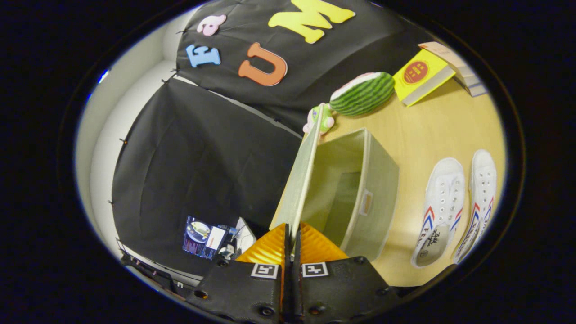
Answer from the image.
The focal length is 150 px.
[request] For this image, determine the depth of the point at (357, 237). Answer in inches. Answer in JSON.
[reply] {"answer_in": 6.8}
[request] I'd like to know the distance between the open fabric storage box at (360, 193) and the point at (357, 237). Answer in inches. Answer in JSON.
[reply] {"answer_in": 2.9}
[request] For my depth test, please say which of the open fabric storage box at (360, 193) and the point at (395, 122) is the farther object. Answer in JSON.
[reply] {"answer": "point at (395, 122)"}
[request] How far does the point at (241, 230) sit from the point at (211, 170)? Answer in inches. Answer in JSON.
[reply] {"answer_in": 22.8}
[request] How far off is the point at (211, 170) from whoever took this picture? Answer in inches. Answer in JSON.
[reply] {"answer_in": 41.4}
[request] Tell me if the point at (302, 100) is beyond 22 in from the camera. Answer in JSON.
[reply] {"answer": true}
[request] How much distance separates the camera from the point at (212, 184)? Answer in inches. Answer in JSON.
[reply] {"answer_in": 41.2}
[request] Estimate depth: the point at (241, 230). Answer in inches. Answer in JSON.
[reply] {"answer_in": 38.0}
